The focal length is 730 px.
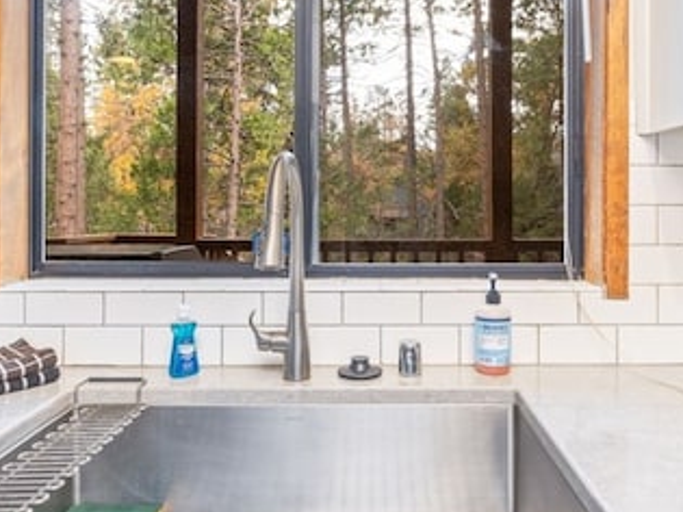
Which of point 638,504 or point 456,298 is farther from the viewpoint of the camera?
point 456,298

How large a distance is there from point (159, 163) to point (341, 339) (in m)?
0.59

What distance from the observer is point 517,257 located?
5.34 ft

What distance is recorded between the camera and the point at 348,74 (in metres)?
1.60

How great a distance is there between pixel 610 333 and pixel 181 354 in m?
0.83

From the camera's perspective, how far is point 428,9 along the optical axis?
1597 millimetres

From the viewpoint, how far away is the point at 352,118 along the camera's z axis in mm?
1615

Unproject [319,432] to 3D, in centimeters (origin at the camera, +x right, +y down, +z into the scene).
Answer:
(-4, 30, 131)

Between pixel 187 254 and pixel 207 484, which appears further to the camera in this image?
pixel 187 254

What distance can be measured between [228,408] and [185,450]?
0.10 meters

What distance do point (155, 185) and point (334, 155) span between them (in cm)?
42

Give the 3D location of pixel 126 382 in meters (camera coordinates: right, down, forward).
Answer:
(-0.38, 0.22, 1.35)

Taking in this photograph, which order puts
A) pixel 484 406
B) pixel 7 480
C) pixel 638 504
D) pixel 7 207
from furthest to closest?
pixel 7 207 → pixel 484 406 → pixel 7 480 → pixel 638 504

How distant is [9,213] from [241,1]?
0.66 meters

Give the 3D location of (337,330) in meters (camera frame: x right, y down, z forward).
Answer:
(-0.01, 0.14, 1.46)

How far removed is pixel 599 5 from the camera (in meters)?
1.43

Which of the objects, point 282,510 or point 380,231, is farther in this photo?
point 380,231

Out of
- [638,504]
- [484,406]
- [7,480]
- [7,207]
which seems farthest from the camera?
[7,207]

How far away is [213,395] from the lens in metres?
1.32

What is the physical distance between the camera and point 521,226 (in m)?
1.63

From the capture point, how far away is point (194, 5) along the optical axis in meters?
1.62

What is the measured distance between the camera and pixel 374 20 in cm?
159

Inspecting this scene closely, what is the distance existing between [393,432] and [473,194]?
23.6 inches
